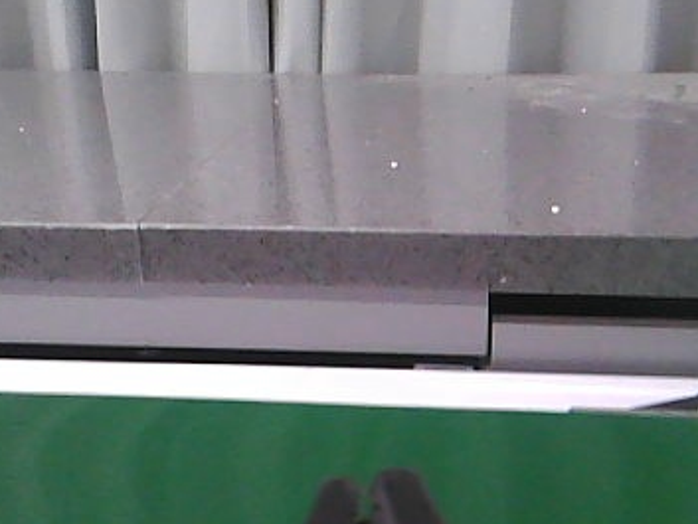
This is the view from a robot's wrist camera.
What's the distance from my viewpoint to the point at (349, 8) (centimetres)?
114.5 centimetres
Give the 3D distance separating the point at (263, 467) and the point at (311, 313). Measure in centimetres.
24.6 centimetres
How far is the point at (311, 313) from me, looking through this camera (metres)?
0.632 metres
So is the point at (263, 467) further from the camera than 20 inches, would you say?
nope
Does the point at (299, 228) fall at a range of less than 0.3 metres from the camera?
nope
